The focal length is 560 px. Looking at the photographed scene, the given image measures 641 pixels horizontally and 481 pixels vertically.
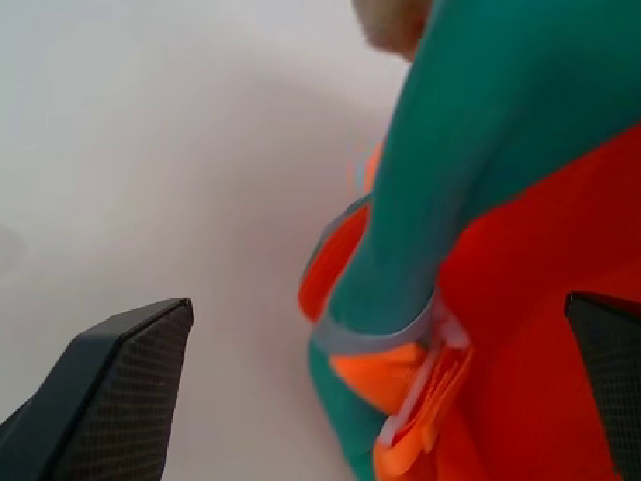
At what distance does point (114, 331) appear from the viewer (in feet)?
0.254

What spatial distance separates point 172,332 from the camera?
9.3 centimetres

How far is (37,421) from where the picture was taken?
0.203 ft

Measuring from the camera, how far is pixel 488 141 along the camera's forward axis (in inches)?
3.28

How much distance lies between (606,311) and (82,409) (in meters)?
0.078

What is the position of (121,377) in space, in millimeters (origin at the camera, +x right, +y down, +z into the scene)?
(-25, 18, 71)

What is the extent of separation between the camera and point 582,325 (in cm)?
9.5

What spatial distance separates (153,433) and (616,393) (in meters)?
0.073

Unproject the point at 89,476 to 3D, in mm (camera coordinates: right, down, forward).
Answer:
(-26, 27, 63)

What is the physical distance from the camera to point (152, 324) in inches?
3.36

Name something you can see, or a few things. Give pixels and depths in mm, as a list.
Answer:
- teal strap [460,196]: 92 mm

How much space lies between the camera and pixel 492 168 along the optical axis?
8.9 cm

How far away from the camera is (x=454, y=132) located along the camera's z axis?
8.2 cm
